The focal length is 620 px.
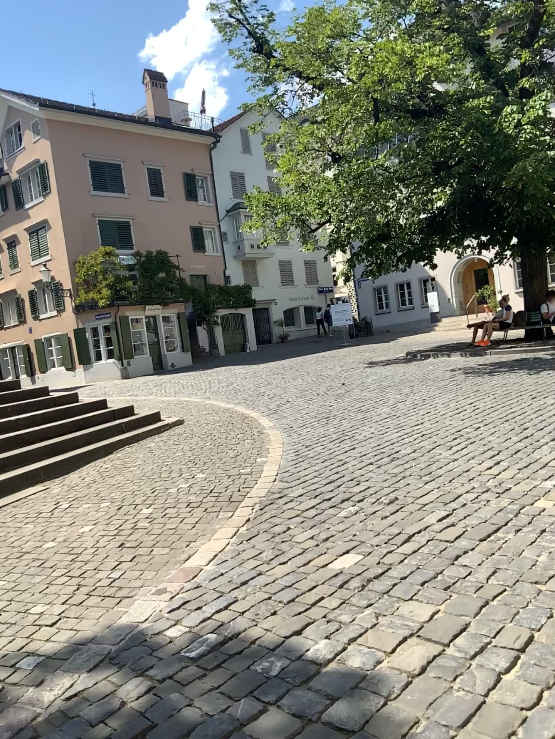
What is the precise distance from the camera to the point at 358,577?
310 cm

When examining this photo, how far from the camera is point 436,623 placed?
2.56m

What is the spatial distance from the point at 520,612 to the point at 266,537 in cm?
172

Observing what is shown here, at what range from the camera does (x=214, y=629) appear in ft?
9.12

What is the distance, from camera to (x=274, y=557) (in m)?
3.53

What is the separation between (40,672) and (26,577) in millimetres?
1094

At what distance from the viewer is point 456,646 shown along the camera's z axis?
2.36 meters

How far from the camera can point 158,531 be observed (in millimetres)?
4215

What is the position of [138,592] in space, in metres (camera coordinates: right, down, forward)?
(-0.76, 1.22, 3.33)

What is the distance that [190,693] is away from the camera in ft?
7.55

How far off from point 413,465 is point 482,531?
1528 millimetres

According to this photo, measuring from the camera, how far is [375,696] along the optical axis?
2.14m

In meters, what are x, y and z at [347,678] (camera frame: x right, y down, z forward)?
(0.25, 1.14, 2.26)

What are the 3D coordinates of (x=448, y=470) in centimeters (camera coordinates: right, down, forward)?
(129, 79, 471)

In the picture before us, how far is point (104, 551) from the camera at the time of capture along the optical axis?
3.94 m

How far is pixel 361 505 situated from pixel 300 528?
50 centimetres
